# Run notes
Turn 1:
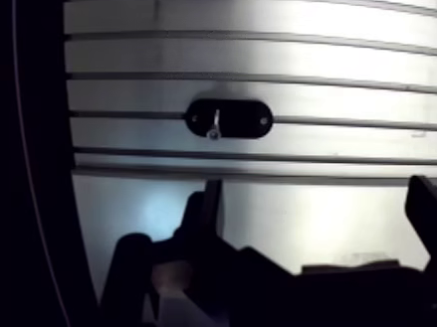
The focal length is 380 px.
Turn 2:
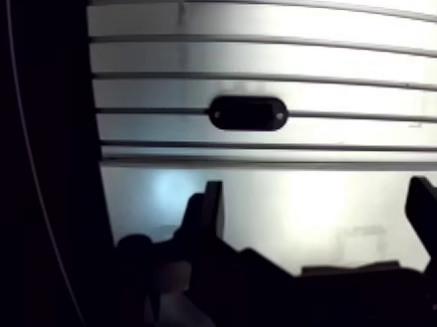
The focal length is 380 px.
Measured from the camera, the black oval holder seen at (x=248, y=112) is 19.6 in away.
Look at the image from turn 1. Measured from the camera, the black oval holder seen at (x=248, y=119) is 17.7 in away.
